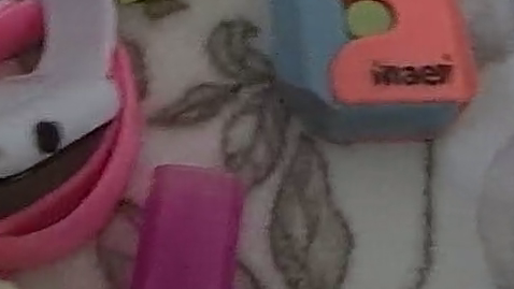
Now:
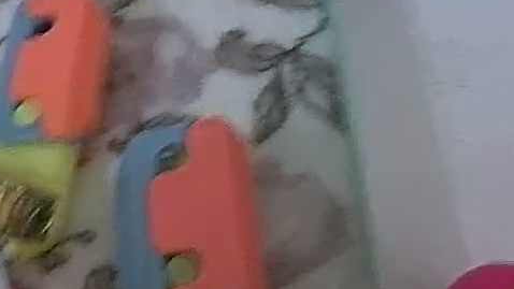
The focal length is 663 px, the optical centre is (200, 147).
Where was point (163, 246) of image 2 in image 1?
out of view
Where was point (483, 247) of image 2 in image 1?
out of view
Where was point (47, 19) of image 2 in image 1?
out of view
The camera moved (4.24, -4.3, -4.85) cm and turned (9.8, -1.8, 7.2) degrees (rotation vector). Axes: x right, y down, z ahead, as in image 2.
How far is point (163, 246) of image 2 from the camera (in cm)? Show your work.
Match in image 1: out of view, so can't triangulate
Estimated depth ≈ 18.8 cm
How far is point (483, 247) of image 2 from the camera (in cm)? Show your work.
Match in image 1: out of view, so can't triangulate
Estimated depth ≈ 18.8 cm
